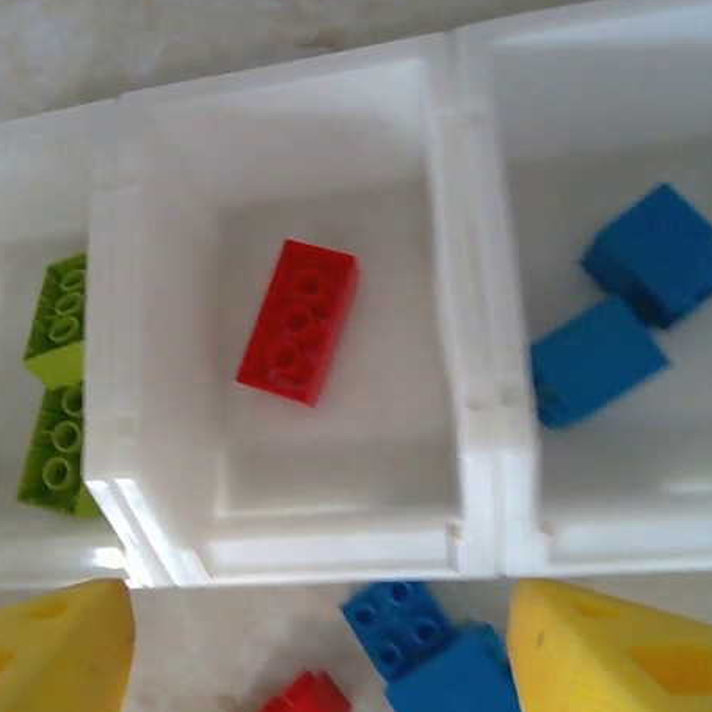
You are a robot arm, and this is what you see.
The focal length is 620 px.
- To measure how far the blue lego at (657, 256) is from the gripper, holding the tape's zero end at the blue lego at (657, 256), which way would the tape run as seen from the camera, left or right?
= left
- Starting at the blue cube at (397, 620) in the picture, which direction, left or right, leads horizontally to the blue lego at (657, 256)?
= right
